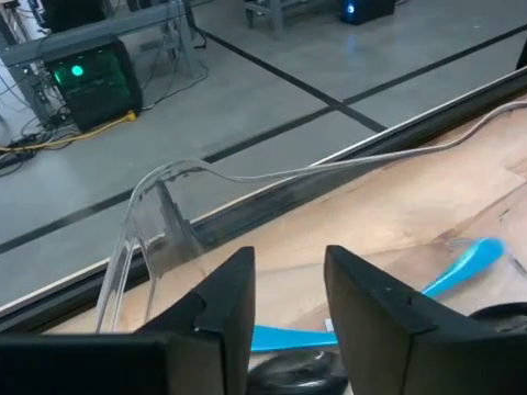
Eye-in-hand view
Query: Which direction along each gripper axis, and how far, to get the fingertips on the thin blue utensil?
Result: 0.3 cm left, 10.8 cm down, 8.9 cm forward
